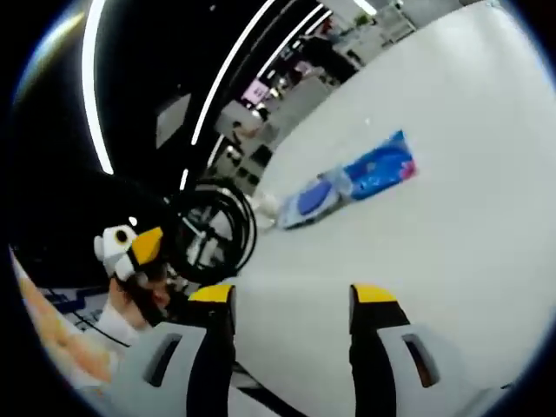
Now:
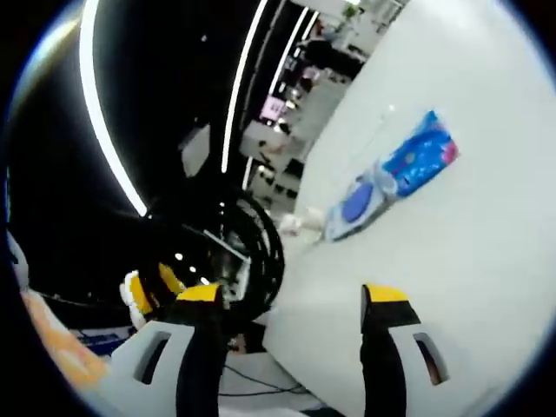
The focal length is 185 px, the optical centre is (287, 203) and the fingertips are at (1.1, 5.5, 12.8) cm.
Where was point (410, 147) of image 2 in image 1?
[373, 157]
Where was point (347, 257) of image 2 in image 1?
[296, 246]
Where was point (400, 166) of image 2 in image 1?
[360, 172]
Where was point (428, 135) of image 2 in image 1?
[392, 150]
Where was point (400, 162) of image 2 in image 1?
[360, 169]
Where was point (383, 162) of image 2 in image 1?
[345, 165]
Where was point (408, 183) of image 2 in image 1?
[363, 189]
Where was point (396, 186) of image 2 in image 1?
[352, 189]
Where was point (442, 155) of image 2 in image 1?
[400, 171]
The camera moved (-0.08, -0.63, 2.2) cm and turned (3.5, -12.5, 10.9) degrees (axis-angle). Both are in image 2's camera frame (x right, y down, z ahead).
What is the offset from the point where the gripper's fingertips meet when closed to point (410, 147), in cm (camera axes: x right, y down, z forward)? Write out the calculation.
Same point in image 1: (373, 157)
Lens distortion: too large to triangulate
Estimated depth ≈ 22.5 cm
Right of the camera ≈ 18.6 cm
Down from the camera ≈ -8.5 cm
Offset = (right, down, depth) − fingertips = (18.6, -8.5, 22.5) − (1.1, 5.5, 12.8) = (17.5, -14.0, 9.7) cm
Between the fingers? no
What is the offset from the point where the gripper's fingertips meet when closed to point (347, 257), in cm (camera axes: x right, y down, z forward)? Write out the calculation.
Same point in image 1: (296, 246)
Lens distortion: small
With the camera's turn undone = (296, 246) rotated by (-3.5, 12.5, -10.9) degrees = (348, 253)
Parallax in y = 253 − 257 = -4 px, too small to triangulate
Estimated depth ≈ 34.0 cm
Right of the camera ≈ 11.9 cm
Down from the camera ≈ 10.7 cm
Offset = (right, down, depth) − fingertips = (11.9, 10.7, 34.0) − (1.1, 5.5, 12.8) = (10.8, 5.2, 21.2) cm
Between the fingers? no
